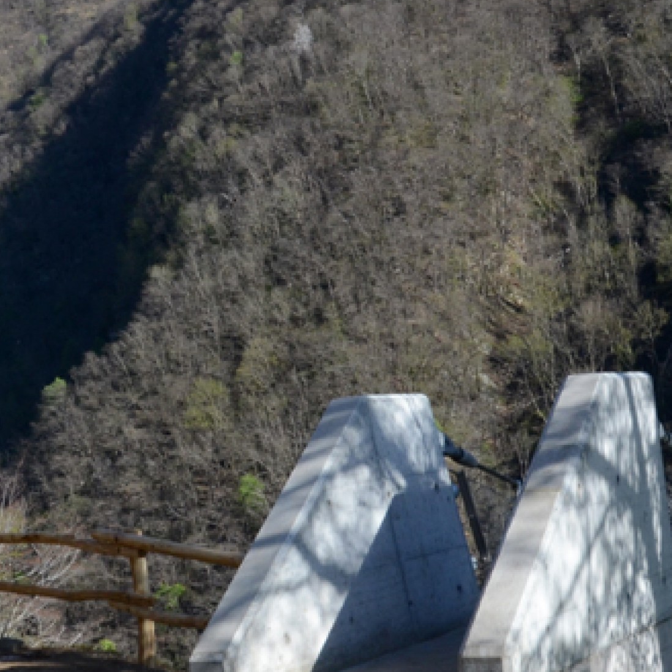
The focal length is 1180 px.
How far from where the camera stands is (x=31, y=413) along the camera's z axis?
71.3m

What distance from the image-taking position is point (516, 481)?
756 cm

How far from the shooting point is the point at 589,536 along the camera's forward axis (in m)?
5.30

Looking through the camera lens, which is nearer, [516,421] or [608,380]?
[608,380]

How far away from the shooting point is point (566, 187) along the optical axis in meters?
65.8

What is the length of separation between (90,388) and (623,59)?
120 ft

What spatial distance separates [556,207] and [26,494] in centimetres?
3180

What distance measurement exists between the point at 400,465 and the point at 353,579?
81 cm

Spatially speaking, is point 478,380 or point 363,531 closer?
point 363,531

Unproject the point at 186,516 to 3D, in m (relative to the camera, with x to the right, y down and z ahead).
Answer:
(-6.21, 7.52, 49.23)

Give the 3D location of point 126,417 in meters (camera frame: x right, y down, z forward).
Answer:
(-10.26, 3.96, 57.98)

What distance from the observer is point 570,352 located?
183 feet

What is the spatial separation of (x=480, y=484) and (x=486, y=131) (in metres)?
45.3

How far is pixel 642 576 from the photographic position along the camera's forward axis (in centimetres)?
589

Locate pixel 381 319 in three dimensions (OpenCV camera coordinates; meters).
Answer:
(2.21, -0.82, 56.64)

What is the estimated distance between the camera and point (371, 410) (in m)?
6.41

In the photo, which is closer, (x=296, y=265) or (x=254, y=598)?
(x=254, y=598)

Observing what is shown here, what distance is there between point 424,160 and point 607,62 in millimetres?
15060

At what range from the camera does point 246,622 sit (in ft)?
16.8

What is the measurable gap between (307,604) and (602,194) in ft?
202

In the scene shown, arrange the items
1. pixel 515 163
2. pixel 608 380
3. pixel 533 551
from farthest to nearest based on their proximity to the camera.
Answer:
1. pixel 515 163
2. pixel 608 380
3. pixel 533 551

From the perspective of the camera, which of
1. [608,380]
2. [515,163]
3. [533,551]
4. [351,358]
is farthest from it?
[515,163]

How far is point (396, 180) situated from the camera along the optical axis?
2523 inches
